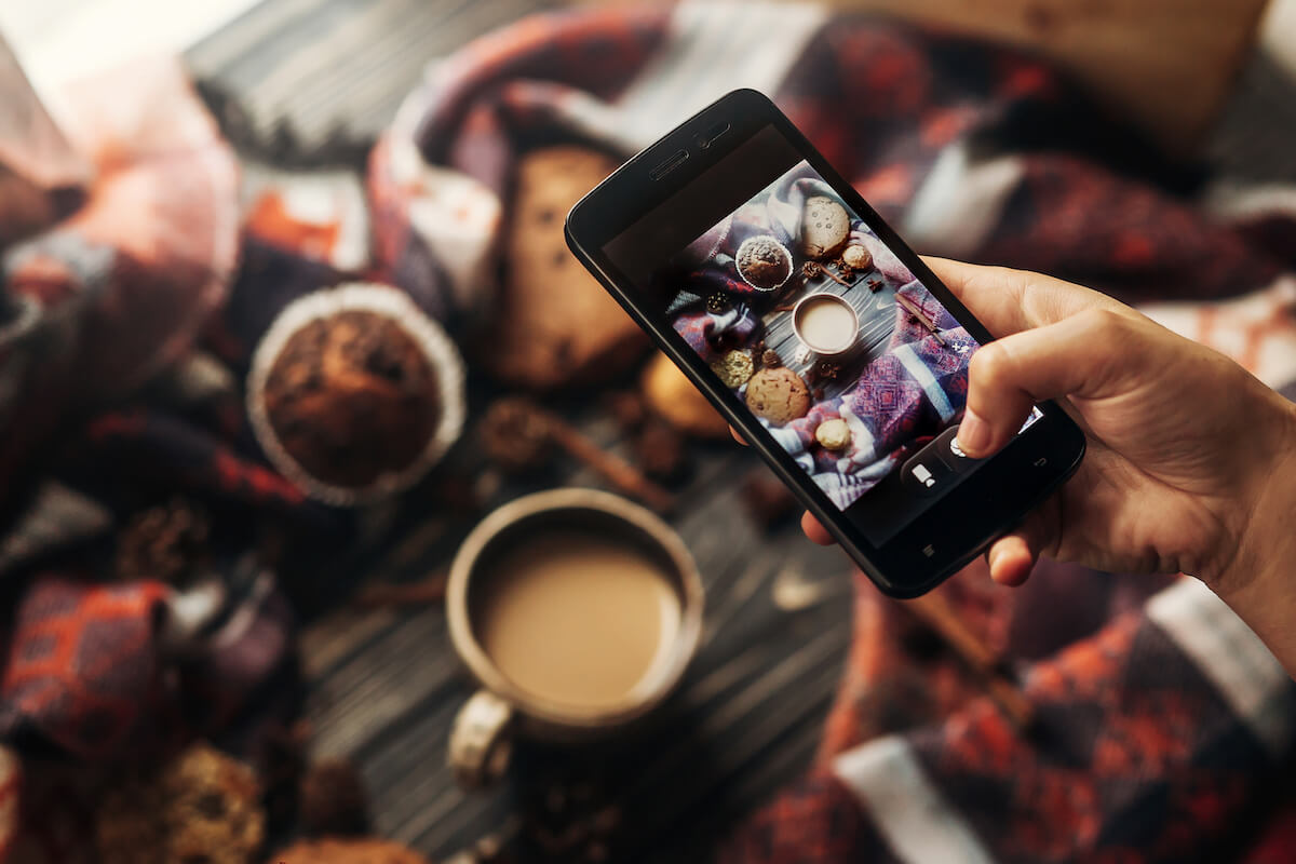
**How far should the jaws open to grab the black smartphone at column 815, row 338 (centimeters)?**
6.5 centimeters

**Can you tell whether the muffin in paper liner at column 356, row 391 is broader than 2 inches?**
yep

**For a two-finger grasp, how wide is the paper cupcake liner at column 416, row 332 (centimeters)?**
7.6 centimeters

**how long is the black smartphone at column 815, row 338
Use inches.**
5.4 inches

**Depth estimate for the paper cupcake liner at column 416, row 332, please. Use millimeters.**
504 millimeters

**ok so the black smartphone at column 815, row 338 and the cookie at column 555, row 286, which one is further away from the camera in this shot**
the cookie

